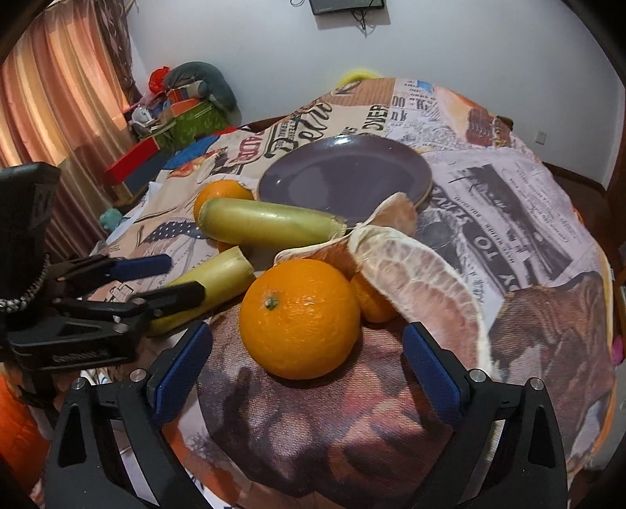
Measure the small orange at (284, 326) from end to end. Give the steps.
Physical size ≈ 6.1 cm
Edge pixels: (244, 344), (354, 296)
Size in pixels = sqrt((354 - 244)^2 + (344 - 296)^2) = 120 px
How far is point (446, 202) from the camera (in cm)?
20.6
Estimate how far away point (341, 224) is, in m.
0.166
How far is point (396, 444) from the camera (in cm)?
8.6
